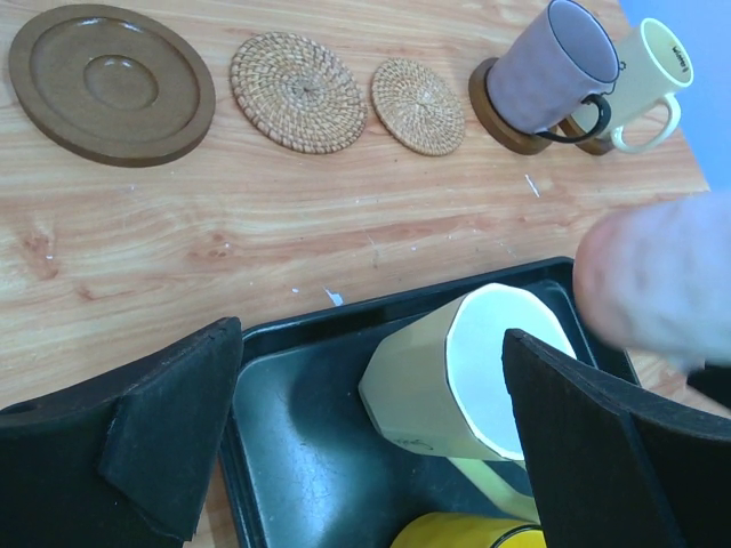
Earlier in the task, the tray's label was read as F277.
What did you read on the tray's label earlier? F277
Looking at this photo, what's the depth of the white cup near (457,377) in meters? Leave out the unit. 0.190
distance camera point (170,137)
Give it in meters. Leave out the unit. 0.273
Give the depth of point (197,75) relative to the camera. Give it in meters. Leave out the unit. 0.294
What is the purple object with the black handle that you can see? It is a mug.
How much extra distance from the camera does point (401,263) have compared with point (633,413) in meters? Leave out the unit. 0.259
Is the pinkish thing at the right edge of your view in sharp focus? No, it looks blurry.
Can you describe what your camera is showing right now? A wooden table holds round coasters and two mugs, with a dark tray containing a pale cup and a yellow object near the dark gripper fingers, and a blurry pinkish shape on the right.
